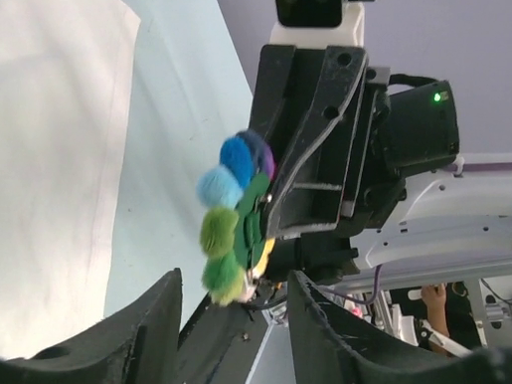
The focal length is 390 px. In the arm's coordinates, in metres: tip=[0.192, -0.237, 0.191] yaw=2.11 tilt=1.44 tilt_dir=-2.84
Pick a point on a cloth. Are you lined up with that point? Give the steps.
Cloth: at (23, 71)
Where the gripper would land if it went straight down: (232, 277)
Gap right in the picture ≈ -0.017 m
Gap up in the picture ≈ 0.191 m
Picture right, in the arm's axes = (cos(yaw), sin(yaw)) = (cos(2.11), sin(2.11)) = (-0.513, 0.858)
Picture up, in the arm's axes = (-sin(yaw), cos(yaw)) = (-0.858, -0.513)
Move = gap right × picture right + gap up × picture up = -0.017 × (-0.513, 0.858) + 0.191 × (-0.858, -0.513) = (-0.155, -0.113) m
Target = tip + move = (0.192, -0.237) + (-0.155, -0.113) = (0.037, -0.350) m
Distance to move = √((-0.155)² + (-0.113)²) = 0.192 m
Lined up (within 0.02 m)? 0.192 ≥ 0.02, so no
